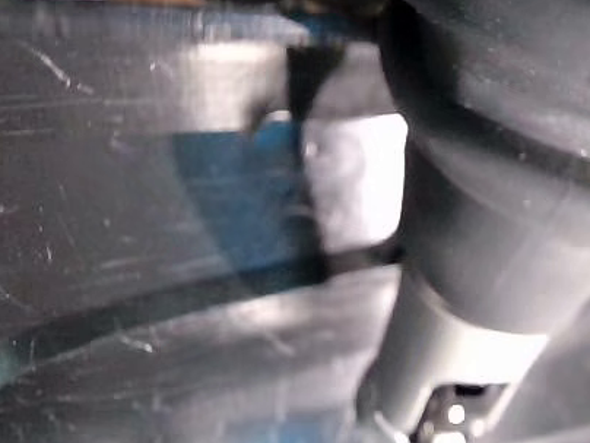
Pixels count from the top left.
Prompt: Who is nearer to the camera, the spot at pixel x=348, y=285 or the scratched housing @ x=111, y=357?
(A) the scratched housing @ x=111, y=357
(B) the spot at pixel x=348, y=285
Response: (B) the spot at pixel x=348, y=285

